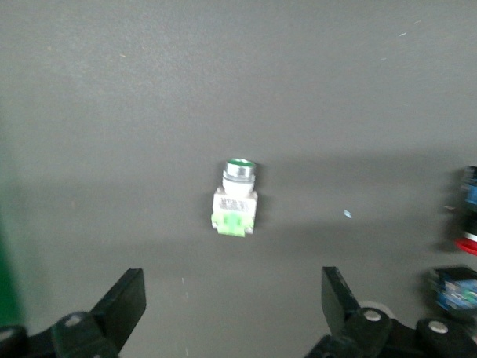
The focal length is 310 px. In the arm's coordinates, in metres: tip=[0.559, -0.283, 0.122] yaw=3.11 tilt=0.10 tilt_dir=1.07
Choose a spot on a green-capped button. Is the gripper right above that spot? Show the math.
Green-capped button: pixel (234, 201)
Spot straight below the gripper: (246, 223)
Offset right in the picture ≈ -0.011 m
Offset up in the picture ≈ 0.021 m
Picture right, in the arm's axes = (cos(yaw), sin(yaw)) = (cos(3.11), sin(3.11)) = (-1.000, 0.032)
Picture up, in the arm's axes = (-sin(yaw), cos(yaw)) = (-0.032, -1.000)
Move = offset right × picture right + offset up × picture up = -0.011 × (-1.000, 0.032) + 0.021 × (-0.032, -1.000) = (0.010, -0.021) m
New position = tip + move = (0.559, -0.283) + (0.010, -0.021) = (0.569, -0.304) m
Length of the move = √(0.010² + (-0.021)²) = 0.023 m
Lined up (within 0.02 m)? 0.023 ≥ 0.02, so no
